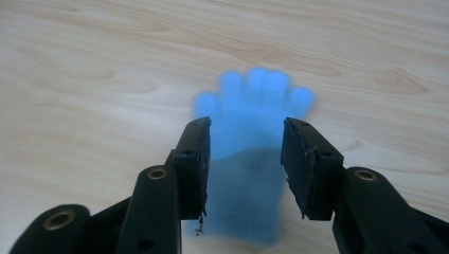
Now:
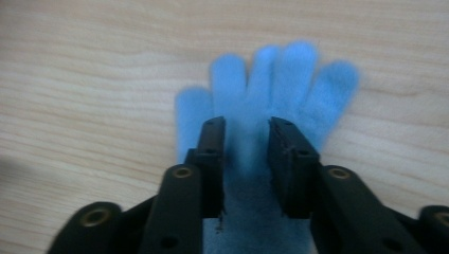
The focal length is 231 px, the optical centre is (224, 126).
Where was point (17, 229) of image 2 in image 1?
out of view
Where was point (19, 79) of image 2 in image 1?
out of view
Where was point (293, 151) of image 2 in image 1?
on the gripper
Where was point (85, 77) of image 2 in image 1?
out of view
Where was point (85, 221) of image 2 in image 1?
on the gripper
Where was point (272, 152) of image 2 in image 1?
on the gripper
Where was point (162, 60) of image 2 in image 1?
out of view
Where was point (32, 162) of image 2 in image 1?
out of view
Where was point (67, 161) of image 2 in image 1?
out of view
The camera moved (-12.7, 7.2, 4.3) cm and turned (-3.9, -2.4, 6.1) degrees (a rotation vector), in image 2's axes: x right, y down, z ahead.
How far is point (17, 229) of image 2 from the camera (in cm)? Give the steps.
Match in image 1: out of view, so can't triangulate
Estimated depth ~ 11.9 cm
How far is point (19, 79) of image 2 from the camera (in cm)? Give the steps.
Match in image 1: out of view, so can't triangulate
Estimated depth ~ 15.0 cm
